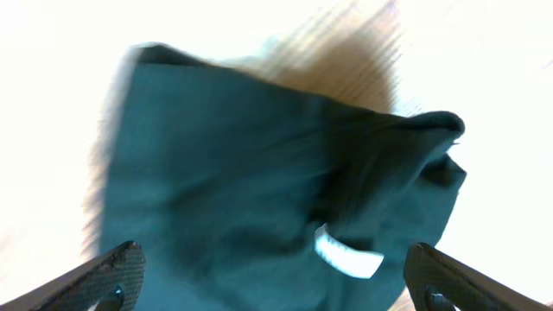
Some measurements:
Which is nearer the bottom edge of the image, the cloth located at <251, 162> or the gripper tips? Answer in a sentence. The gripper tips are nearer the bottom of the image than the cloth located at <251, 162>.
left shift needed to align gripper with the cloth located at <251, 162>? Yes
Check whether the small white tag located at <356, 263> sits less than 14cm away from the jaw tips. Yes
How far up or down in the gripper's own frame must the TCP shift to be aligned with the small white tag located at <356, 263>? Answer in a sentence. It's 4.2cm down in the gripper's frame.
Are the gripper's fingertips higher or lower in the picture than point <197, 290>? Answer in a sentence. The gripper's fingertips are higher in the picture.
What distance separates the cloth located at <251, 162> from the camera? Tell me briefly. Maybe 16.3cm.
